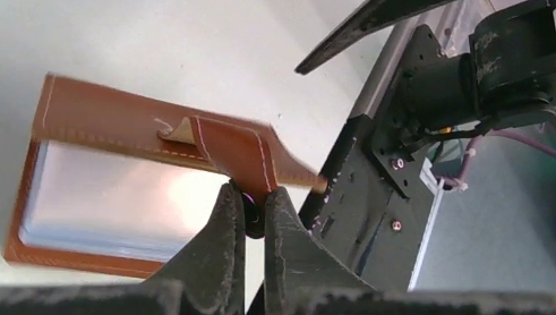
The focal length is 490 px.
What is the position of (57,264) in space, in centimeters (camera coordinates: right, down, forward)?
(-10.2, 4.9, 22.3)

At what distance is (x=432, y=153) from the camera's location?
19.42 inches

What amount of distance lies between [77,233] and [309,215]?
176 mm

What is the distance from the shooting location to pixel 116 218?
0.820ft

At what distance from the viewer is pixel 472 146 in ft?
1.791

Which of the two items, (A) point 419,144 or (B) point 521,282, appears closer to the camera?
(A) point 419,144

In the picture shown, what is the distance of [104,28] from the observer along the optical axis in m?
0.271

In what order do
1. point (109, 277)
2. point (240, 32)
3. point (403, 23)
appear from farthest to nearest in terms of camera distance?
1. point (403, 23)
2. point (240, 32)
3. point (109, 277)

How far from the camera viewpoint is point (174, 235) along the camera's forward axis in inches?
10.61

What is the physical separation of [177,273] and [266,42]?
301 millimetres

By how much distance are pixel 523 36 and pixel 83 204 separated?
338 mm

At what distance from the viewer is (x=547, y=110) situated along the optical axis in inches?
14.99

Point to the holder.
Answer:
(109, 118)

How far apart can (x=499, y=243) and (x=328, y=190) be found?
29.0 centimetres

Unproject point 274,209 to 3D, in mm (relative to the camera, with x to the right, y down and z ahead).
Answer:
(-1, 12, 120)

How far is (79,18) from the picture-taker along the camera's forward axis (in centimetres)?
26.2

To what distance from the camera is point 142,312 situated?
0.033 m

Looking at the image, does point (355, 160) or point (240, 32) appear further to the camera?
point (355, 160)

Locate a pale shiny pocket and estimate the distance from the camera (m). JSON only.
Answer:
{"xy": [120, 197], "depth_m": 0.252}
